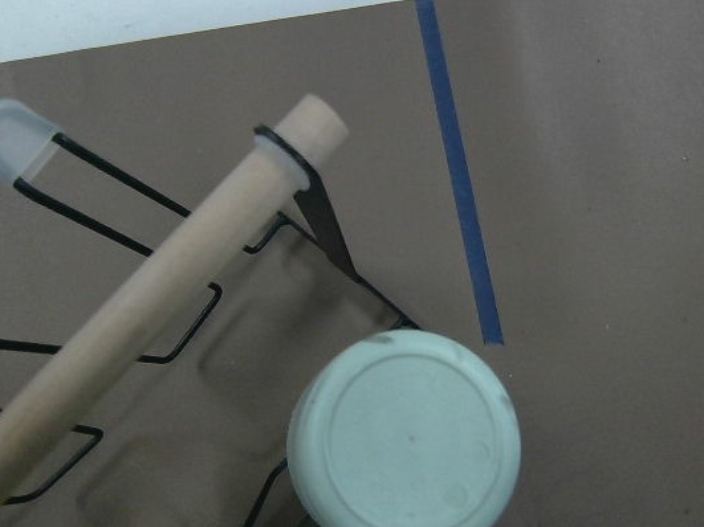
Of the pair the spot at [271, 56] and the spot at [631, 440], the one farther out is the spot at [271, 56].
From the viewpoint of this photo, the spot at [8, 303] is 12.9 inches away.
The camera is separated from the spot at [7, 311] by 12.8 inches.
